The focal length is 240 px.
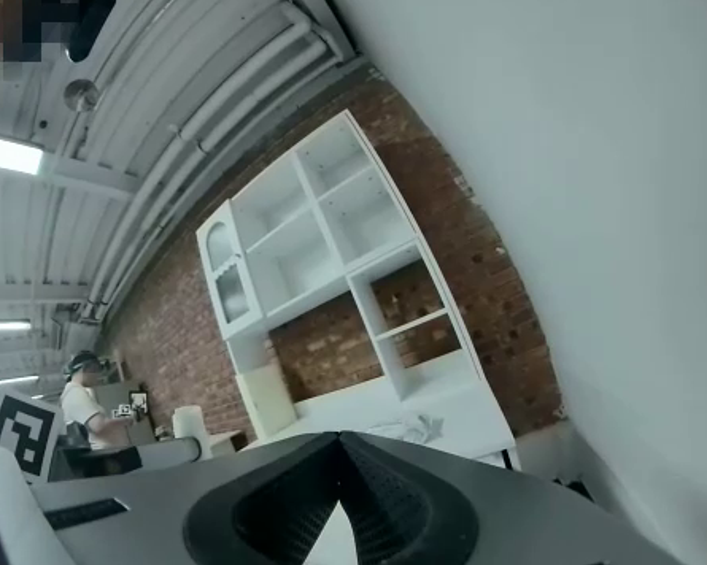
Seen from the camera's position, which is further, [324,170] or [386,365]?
[324,170]

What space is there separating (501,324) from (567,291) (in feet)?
1.277

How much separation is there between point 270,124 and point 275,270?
108.9 centimetres

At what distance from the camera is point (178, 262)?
5.669 feet

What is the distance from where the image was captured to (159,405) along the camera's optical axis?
1.784 meters

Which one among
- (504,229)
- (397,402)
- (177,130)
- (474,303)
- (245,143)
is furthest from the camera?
(245,143)

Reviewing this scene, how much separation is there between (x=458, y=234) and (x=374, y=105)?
0.880m

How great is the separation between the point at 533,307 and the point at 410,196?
0.720m

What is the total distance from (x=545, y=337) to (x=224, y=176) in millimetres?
2144

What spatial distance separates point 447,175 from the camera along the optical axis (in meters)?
1.037

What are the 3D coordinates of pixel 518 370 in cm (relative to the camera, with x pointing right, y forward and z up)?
(69.1, 84.1, -35.0)

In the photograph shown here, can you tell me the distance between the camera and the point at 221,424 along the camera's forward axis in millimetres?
1414

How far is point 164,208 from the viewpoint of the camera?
62.22 inches

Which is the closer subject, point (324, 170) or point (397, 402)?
point (397, 402)

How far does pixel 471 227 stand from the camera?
97.8cm

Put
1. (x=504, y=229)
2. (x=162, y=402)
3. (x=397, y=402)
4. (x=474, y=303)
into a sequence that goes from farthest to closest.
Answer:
(x=162, y=402) > (x=474, y=303) > (x=504, y=229) > (x=397, y=402)

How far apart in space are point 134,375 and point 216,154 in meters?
2.557

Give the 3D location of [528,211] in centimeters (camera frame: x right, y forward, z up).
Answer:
(49.7, 59.9, 21.3)

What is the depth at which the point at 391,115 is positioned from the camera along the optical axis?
1.168 meters

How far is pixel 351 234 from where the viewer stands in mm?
1092

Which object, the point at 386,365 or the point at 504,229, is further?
the point at 504,229

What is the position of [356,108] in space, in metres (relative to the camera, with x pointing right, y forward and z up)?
(0.021, 1.251, 1.006)

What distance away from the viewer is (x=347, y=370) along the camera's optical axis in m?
1.120
